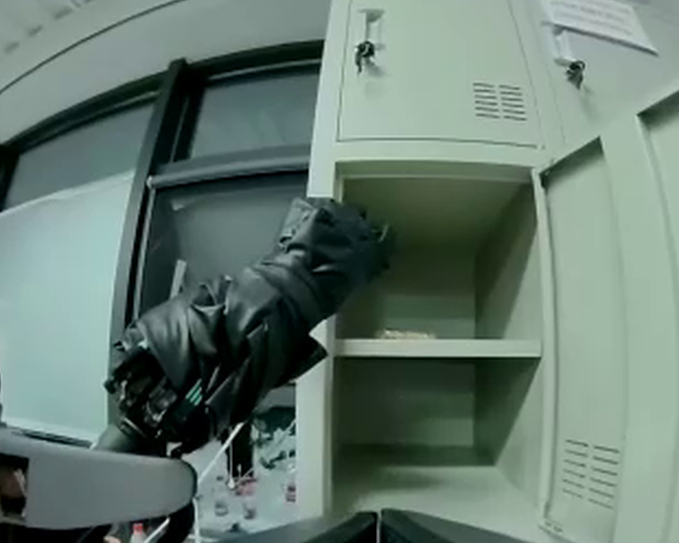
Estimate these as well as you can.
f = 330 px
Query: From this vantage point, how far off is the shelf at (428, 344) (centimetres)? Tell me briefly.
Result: In this image, the depth of the shelf at (428, 344) is roughly 36.6 centimetres.
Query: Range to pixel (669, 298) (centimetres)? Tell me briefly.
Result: The z-distance from the camera to pixel (669, 298) is 18.3 centimetres.
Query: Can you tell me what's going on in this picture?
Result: A dark, crumpled, folded-umbrella-like object is held up beside an open pale metal locker, with dark-framed windows to the left.
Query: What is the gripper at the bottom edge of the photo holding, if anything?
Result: The dark jaws at the bottom edge don't appear to be holding anything.
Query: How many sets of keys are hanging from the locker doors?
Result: Two
